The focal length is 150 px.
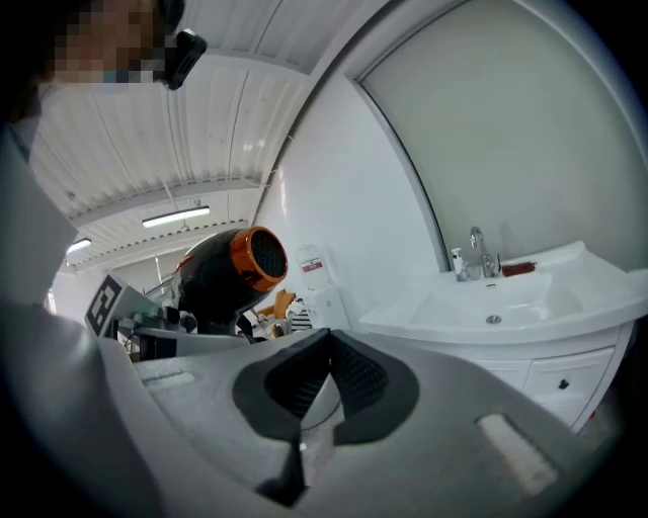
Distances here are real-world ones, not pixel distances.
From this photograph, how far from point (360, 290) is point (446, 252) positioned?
76.4 cm

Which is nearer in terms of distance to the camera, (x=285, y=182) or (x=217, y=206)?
(x=285, y=182)

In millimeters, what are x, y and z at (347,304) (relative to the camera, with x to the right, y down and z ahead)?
(227, 509, 1539)

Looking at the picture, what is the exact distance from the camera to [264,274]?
0.124m

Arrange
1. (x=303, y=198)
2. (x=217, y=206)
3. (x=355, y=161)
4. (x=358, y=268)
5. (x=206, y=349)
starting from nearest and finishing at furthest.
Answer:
(x=206, y=349), (x=355, y=161), (x=358, y=268), (x=303, y=198), (x=217, y=206)

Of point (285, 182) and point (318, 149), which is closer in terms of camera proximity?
point (318, 149)

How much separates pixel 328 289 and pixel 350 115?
62.54 inches

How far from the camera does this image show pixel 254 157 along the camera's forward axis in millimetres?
2055

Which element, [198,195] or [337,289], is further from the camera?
[198,195]

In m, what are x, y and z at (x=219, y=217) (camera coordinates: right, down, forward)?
(-2.708, -0.971, 3.360)

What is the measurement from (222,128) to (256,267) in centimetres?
231.8

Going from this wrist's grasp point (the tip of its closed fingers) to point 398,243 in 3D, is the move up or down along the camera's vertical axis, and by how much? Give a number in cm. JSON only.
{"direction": "up", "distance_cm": 13.4}

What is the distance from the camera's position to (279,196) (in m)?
2.360

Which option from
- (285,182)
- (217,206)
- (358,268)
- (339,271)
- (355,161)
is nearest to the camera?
(355,161)

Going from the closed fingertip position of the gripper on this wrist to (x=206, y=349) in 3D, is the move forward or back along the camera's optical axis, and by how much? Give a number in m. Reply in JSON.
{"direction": "back", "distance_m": 0.024}

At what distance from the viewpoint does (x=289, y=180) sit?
201.4cm

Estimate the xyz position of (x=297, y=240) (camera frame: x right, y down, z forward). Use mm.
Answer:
(-411, -214, 2147)

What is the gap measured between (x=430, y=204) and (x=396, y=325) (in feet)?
2.707

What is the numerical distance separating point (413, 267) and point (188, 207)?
386.7 centimetres

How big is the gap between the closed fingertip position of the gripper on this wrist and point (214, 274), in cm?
9.5

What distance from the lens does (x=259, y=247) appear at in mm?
131

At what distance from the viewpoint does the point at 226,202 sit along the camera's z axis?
2.922 meters

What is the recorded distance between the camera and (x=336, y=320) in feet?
4.923

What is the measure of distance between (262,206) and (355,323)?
3028 mm

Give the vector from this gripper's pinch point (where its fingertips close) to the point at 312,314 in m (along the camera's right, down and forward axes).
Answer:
(-0.136, 0.565, 1.429)

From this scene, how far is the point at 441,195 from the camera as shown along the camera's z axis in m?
0.811

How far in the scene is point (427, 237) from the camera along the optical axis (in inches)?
31.80
